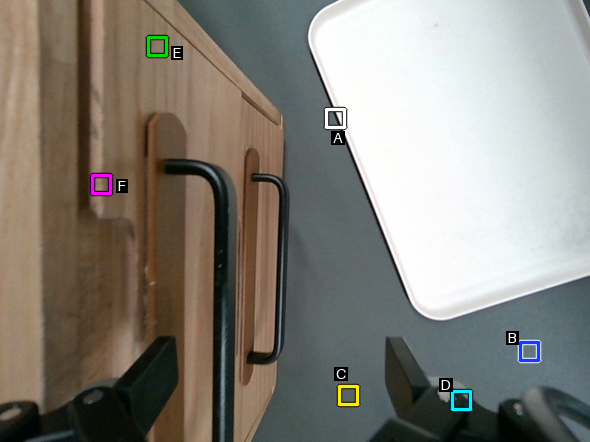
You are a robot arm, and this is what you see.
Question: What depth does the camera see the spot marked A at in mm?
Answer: 420 millimetres.

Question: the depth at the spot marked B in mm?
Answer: 392 millimetres.

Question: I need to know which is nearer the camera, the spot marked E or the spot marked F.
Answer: The spot marked F.

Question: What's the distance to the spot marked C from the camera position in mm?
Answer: 436 millimetres.

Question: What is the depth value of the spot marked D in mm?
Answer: 94 millimetres.

